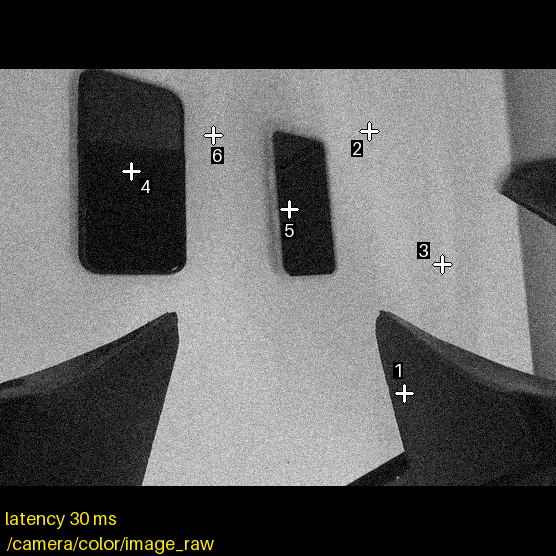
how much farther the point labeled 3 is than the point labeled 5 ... 5.8 inches
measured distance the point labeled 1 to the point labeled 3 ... 16.3 inches
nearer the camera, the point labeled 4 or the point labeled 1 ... the point labeled 1
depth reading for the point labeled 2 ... 16.1 inches
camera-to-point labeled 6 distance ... 11.7 inches
